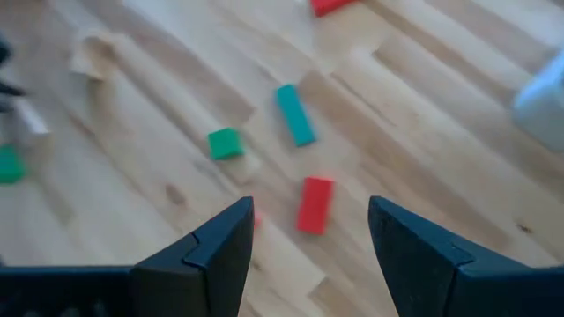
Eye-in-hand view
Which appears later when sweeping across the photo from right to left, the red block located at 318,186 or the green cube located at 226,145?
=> The green cube.
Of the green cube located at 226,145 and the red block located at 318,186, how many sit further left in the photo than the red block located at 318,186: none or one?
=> One.
